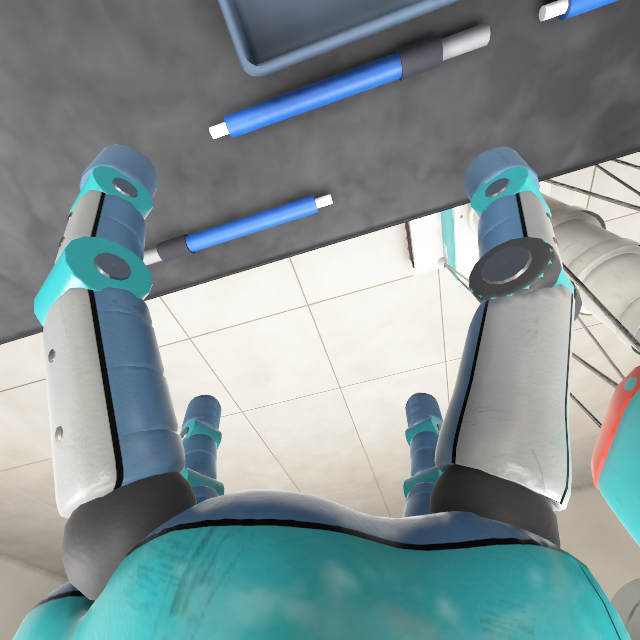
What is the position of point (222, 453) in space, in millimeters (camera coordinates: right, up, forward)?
(-597, -817, 1988)

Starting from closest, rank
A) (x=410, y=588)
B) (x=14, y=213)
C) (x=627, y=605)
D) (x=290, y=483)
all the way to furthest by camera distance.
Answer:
(x=410, y=588), (x=627, y=605), (x=14, y=213), (x=290, y=483)

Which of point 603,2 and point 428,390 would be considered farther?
point 428,390

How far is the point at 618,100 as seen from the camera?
277 mm

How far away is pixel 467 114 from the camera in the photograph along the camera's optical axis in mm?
276

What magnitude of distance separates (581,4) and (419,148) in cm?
13.2

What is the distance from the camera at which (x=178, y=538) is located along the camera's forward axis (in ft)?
0.097

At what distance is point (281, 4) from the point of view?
223 mm

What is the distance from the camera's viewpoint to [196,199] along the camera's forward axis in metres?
0.303

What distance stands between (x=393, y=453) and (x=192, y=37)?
223.6 centimetres

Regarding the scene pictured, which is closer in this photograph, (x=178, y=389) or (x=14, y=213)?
(x=14, y=213)

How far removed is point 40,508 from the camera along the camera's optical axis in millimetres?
2246

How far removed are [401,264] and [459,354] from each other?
2.051ft

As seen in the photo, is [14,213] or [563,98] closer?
[563,98]

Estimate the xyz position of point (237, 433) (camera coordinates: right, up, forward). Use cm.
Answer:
(-47.7, -65.6, 187.7)

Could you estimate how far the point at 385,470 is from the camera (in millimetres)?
2235

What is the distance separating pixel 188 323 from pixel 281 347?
0.417 meters

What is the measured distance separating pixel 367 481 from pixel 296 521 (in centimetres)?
256.8

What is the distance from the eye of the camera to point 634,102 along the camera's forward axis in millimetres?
279

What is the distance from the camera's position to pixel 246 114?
254 millimetres

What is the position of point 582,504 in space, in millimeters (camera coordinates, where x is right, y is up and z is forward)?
(2006, -1410, 2482)

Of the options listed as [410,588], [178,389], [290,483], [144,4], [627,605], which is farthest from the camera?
[290,483]

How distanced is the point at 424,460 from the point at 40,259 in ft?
1.311
